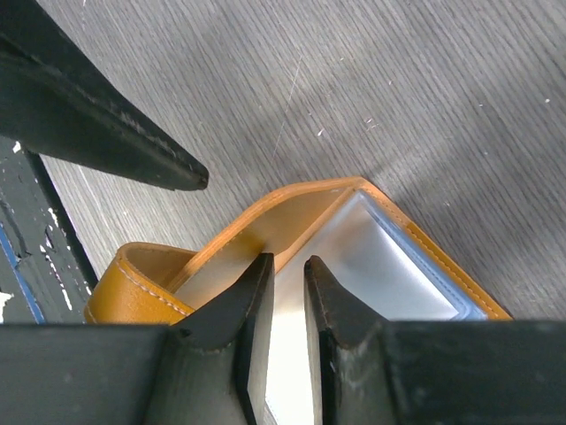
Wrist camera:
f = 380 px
which farther the surface at 549,181 vs the surface at 417,262:
the surface at 417,262
distance from camera to the surface at 456,252:
0.149 m
camera depth of the surface at 525,301:
0.140 m
